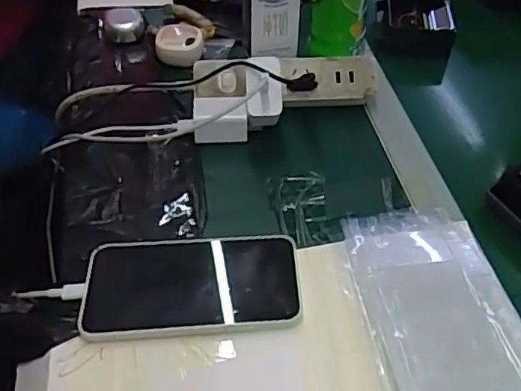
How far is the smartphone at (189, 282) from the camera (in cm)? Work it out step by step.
Edges: (82, 295), (298, 278)
Real size parallel to the image plane ≈ 16.7 cm
Size in pixels = √((298 − 82)² + (295 − 278)²) = 217 px
Focal length ≈ 560 px
Distance = focal length × real size ÷ size in pixels = 560 × 16.7 ÷ 217 = 43.1 cm
